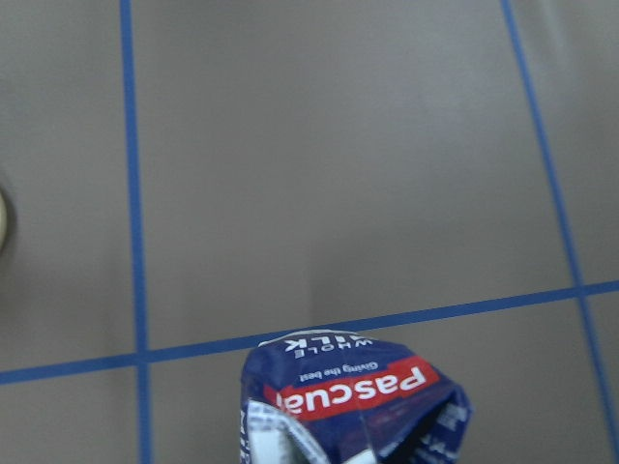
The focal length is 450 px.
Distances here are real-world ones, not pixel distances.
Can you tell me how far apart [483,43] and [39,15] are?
42.8 centimetres

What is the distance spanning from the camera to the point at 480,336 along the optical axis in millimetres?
393

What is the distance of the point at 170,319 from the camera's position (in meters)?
0.363

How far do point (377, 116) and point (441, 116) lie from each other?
6.4cm

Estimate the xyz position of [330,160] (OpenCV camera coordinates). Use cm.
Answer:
(1.9, -6.8, 41.2)

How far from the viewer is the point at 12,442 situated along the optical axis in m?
0.330

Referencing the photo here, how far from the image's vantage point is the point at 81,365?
1.138 feet

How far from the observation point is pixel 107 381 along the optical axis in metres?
0.347

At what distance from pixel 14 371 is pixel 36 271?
0.077 m

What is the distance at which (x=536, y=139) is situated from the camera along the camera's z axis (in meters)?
0.445

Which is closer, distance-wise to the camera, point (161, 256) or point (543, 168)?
point (161, 256)

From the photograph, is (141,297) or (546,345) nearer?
(141,297)

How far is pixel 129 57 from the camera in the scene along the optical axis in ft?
1.341

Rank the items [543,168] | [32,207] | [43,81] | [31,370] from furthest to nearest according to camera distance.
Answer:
[543,168] > [43,81] > [32,207] > [31,370]

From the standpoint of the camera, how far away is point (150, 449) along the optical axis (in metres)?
0.341

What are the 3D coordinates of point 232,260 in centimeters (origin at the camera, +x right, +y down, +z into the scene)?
(-6.5, 2.2, 38.0)

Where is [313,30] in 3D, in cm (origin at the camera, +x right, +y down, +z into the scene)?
(0.4, -20.0, 44.0)

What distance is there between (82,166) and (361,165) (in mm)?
242

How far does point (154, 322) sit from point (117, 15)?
0.934ft

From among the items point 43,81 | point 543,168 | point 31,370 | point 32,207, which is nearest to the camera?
point 31,370

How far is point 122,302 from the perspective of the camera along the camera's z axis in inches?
14.22

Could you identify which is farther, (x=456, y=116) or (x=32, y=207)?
(x=456, y=116)

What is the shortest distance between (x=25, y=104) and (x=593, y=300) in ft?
1.760
